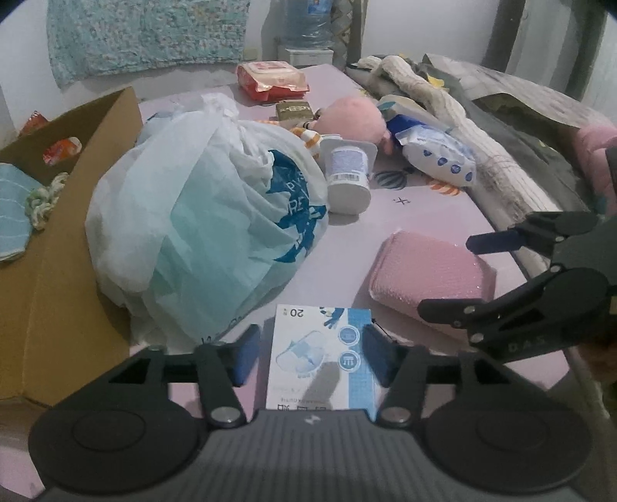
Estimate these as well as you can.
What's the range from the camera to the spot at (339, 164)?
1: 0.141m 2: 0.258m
2

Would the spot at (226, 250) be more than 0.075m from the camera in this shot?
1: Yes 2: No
1

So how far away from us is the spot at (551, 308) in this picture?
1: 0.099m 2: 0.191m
1

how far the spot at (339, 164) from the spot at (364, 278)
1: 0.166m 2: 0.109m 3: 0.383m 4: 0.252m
2

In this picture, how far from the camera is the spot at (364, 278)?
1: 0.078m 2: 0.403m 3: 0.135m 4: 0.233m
4

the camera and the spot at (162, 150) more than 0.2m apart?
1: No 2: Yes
1

